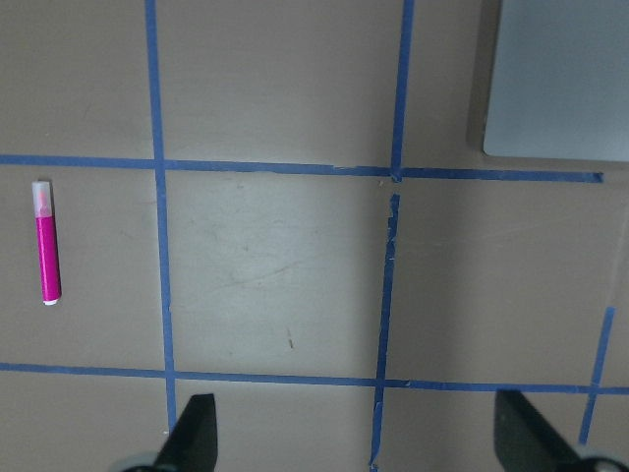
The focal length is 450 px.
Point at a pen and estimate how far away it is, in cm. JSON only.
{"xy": [45, 243], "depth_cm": 47.0}
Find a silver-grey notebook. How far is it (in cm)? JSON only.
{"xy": [560, 80], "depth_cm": 42.0}
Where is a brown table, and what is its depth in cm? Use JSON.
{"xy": [276, 266], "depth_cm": 47.9}
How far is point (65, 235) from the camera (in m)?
0.478
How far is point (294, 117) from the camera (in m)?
0.443
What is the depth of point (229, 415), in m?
0.523
